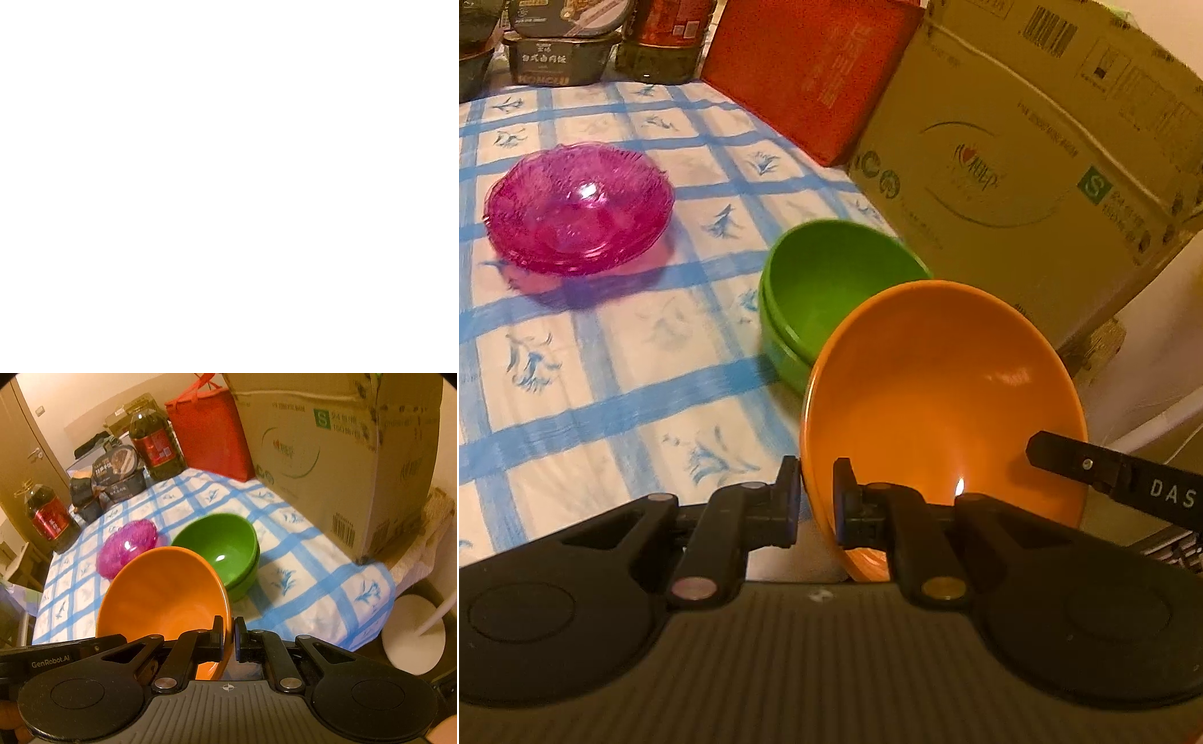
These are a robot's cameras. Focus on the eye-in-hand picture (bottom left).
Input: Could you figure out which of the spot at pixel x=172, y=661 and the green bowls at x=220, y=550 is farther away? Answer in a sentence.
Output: Depth comparison of the spot at pixel x=172, y=661 and the green bowls at x=220, y=550: the farther is the green bowls at x=220, y=550.
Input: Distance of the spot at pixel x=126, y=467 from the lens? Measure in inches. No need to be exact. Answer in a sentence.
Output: The camera sees the spot at pixel x=126, y=467 at a depth of 27 in.
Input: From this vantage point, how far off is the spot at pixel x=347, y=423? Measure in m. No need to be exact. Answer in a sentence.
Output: From where the picture was taken, the spot at pixel x=347, y=423 is about 0.19 m away.
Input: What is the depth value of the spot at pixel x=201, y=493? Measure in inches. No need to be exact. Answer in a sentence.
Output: Looking through the camera, the spot at pixel x=201, y=493 is about 25 in away.
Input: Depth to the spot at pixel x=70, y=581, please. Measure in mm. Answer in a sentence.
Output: Measured from the camera, the spot at pixel x=70, y=581 is 554 mm away.
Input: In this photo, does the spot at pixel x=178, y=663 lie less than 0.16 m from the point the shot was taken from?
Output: yep
